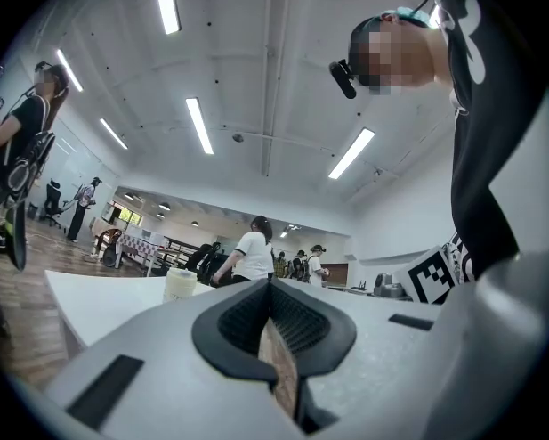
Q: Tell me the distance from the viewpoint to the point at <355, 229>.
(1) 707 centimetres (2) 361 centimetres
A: (2)
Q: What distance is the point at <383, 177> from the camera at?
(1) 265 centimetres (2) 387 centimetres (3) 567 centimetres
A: (1)
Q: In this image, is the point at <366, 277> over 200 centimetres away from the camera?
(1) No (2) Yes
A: (2)
